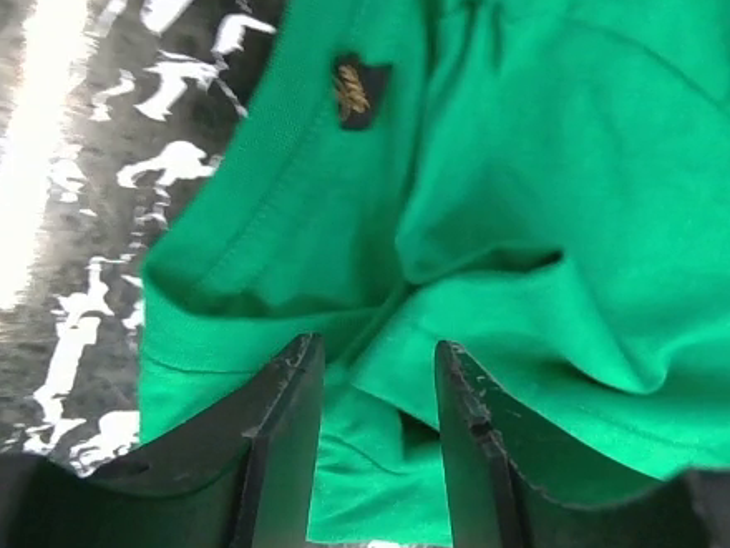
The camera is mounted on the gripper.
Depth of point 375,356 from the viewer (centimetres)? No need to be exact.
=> It's 17 cm away.
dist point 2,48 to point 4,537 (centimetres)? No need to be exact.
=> Roughly 14 cm.
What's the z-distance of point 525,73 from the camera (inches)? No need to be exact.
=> Looks like 6 in.
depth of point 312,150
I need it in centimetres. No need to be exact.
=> I'd say 16 cm.
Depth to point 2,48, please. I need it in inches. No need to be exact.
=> I'd say 6 in.
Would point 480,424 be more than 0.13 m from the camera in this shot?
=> no
